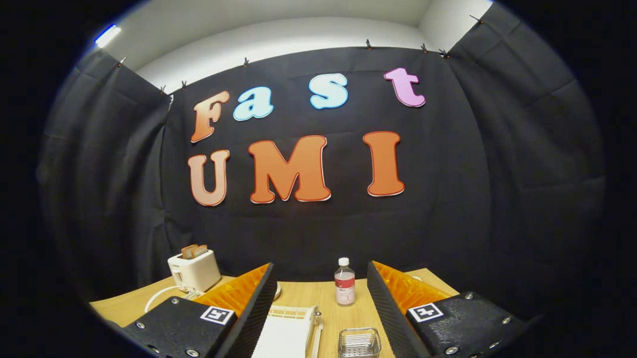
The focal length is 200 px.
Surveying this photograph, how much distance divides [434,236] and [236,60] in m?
1.60

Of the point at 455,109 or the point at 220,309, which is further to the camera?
the point at 455,109

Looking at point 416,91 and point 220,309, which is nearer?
point 220,309

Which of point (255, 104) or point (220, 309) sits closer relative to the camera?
point (220, 309)

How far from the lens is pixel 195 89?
96.7 cm

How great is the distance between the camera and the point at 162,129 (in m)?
0.88

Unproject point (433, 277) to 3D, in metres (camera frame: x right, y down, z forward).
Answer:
(0.429, 0.418, 0.549)

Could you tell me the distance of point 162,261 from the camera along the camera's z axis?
0.71 metres

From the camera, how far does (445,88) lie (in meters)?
0.75

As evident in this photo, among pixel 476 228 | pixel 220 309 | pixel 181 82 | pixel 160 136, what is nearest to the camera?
pixel 220 309

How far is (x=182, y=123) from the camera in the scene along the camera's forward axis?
3.028 feet

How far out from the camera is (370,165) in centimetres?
76.1

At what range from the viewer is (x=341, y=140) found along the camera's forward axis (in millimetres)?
785

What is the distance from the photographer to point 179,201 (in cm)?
85.7

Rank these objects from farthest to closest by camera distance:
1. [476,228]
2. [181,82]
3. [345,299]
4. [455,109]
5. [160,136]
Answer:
[181,82], [160,136], [455,109], [476,228], [345,299]

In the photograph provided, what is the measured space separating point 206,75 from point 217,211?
1.05 m

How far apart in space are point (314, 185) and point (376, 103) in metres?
0.50

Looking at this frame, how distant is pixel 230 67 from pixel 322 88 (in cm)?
69.8

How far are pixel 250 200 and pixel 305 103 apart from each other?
1.829 ft

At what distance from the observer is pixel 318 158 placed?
784mm

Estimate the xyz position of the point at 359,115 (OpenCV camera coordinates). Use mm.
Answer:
(175, -314, 792)

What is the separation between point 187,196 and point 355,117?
3.097ft

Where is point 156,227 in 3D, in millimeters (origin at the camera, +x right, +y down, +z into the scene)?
(-875, 289, 755)
